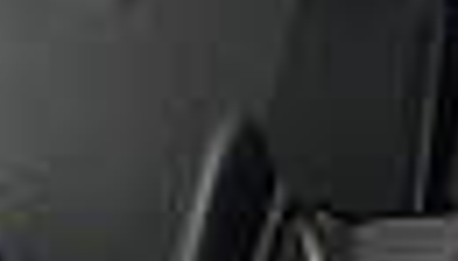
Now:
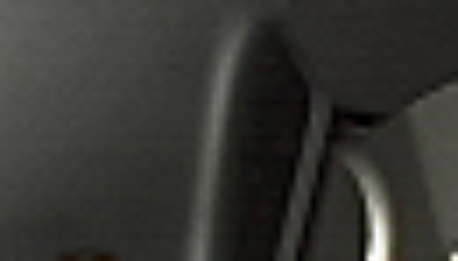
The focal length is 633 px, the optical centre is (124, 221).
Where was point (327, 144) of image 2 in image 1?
[285, 219]
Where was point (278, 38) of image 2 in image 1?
[256, 137]
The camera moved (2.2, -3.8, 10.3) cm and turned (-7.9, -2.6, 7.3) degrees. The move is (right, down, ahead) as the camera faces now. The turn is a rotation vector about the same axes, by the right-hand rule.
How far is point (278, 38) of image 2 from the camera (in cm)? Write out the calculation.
In image 1: (256, 137)
Lens distortion: small
Without the rotation = (256, 137) rotated by (7.9, 2.6, -7.3) degrees = (273, 26)
Shift in y = 26 − 38 = -12 px
Pixels from centre = 26 − 221 = -195 px
Depth = (focal length × move down − pixels from centre × move ahead) / shift = (633 × (-3.8) − (-195) × 10.3) / (-12) = (-2405.4 − (-2008.5)) / (-12) = -396.9 / (-12) = 33.1 cm
